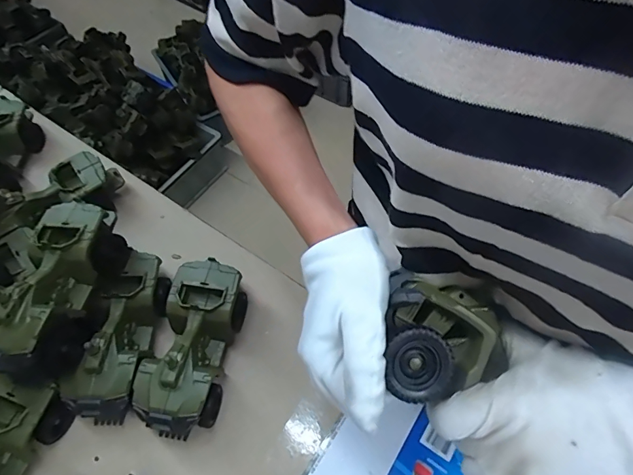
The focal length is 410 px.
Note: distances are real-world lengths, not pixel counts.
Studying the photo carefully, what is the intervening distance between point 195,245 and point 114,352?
0.188m

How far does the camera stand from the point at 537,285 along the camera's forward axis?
0.234 m

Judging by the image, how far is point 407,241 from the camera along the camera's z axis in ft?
0.894

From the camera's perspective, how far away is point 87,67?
139.5 centimetres

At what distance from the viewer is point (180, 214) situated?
0.614 metres

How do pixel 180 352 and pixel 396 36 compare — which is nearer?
pixel 396 36

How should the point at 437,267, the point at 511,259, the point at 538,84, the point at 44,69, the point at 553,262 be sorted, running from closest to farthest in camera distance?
the point at 538,84, the point at 553,262, the point at 511,259, the point at 437,267, the point at 44,69

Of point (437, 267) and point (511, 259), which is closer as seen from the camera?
point (511, 259)

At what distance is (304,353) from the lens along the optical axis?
0.262 meters

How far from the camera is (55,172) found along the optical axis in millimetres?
575

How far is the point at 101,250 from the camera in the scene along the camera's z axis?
0.472 meters

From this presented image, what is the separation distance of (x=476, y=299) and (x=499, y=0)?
7.28 inches

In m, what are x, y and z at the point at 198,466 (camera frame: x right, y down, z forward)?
(-0.126, 0.244, 0.439)

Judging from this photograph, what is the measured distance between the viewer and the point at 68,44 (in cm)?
142.3

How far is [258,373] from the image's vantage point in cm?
49.2

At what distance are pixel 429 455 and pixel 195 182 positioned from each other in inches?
47.48

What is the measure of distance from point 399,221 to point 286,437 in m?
0.316

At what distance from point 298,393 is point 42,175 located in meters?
0.549

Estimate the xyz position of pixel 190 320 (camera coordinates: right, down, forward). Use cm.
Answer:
(-14.0, 9.3, 46.0)

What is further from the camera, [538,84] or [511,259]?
[511,259]

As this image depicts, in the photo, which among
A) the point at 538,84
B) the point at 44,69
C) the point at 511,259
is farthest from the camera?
the point at 44,69

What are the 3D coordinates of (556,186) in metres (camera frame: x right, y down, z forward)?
(0.099, -0.021, 0.170)

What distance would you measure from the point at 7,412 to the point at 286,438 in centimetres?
29.4
